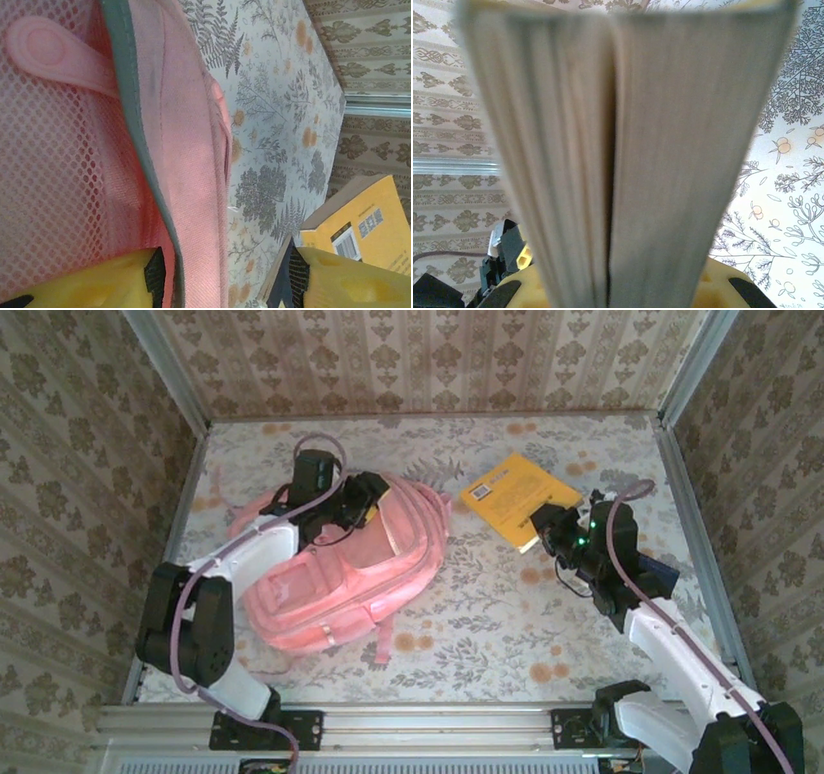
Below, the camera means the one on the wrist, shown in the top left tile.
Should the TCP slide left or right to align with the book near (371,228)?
Right
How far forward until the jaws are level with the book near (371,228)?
0.144 m
